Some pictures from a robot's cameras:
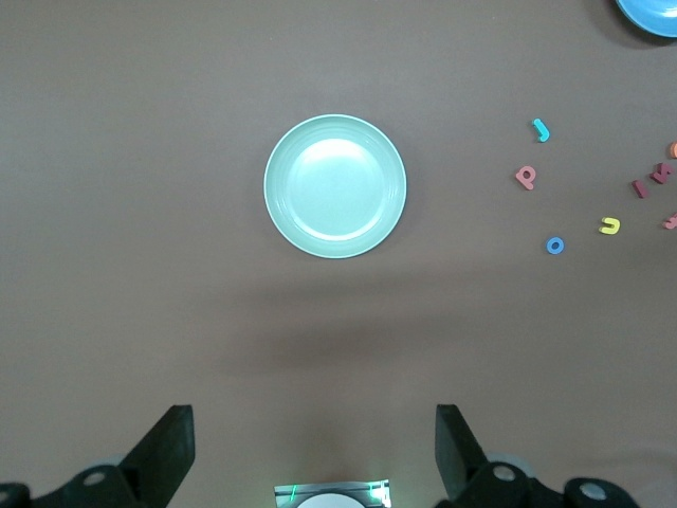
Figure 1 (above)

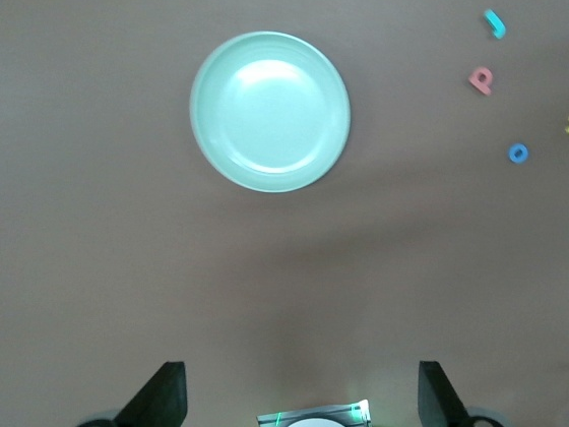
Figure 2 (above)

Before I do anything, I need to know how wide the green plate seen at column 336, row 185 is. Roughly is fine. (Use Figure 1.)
20 centimeters
